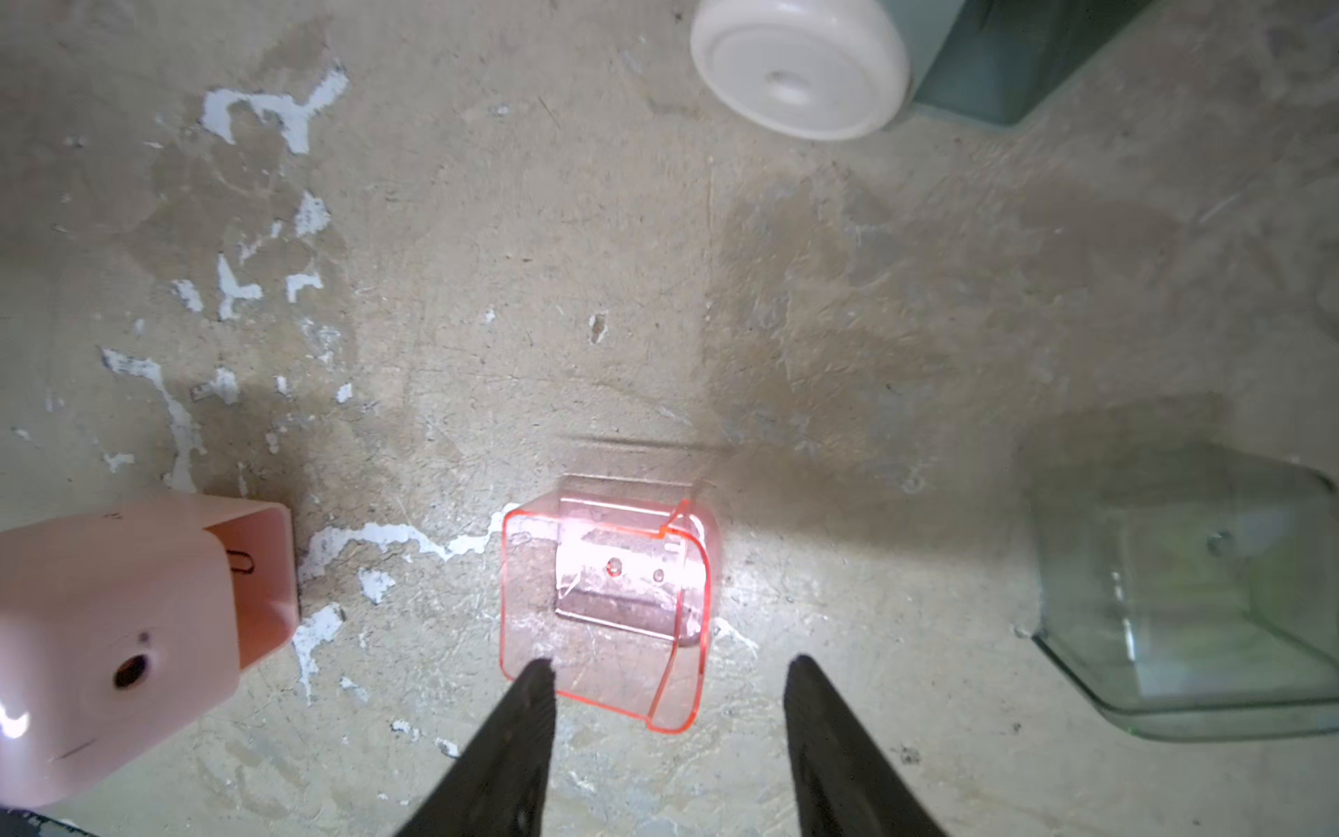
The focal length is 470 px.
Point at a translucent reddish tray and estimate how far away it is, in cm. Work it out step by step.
Position in the image: (611, 547)
Opposite edges: (592, 704), (617, 480)
Size in pixels = √((617 − 592)² + (704 − 480)²) = 225 px
True size ≈ 7.8 cm
Depth = focal length × true size / size in pixels = 470 × 7.8 / 225 = 16.3 cm
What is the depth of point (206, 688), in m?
0.145
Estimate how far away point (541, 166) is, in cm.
14.9
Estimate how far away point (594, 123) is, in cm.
14.4
